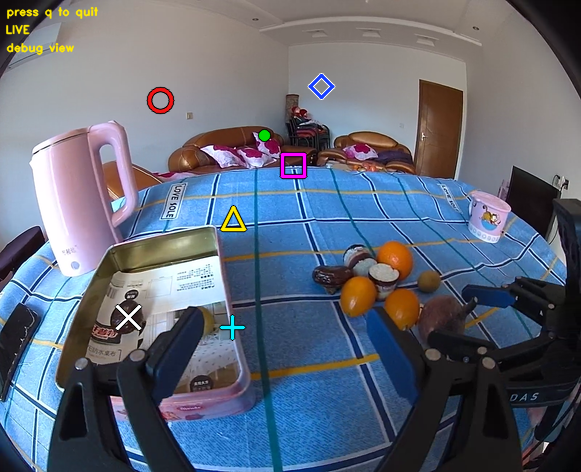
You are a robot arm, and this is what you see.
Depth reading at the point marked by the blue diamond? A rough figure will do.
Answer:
about 135 inches
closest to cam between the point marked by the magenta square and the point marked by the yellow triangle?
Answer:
the point marked by the yellow triangle
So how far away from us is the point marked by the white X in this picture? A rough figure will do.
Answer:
about 6 inches
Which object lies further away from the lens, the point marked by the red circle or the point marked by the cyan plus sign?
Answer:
the point marked by the red circle
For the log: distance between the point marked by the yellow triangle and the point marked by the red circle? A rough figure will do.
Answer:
about 97 inches
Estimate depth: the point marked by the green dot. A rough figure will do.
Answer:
about 121 inches
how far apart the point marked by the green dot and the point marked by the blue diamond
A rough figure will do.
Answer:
about 70 inches
